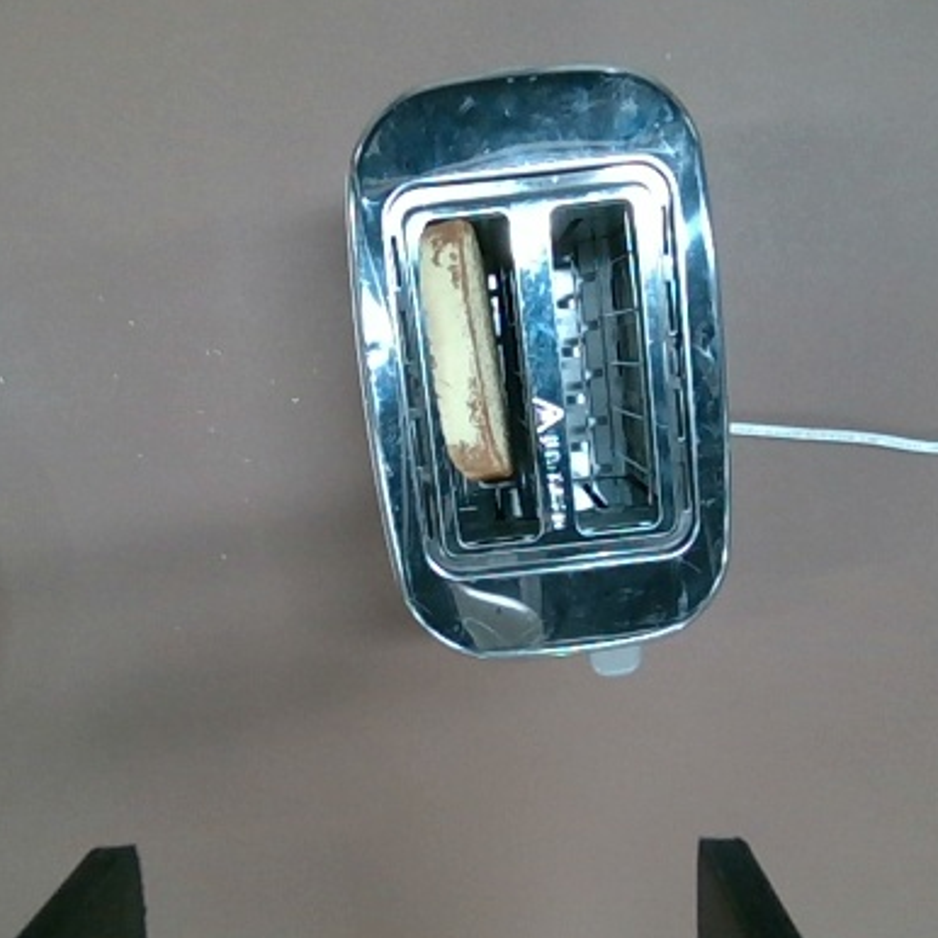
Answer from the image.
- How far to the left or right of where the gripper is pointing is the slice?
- Right 0.2 in
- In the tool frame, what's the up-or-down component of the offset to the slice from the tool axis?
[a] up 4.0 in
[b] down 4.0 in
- a
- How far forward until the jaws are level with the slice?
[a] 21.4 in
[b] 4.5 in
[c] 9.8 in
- c
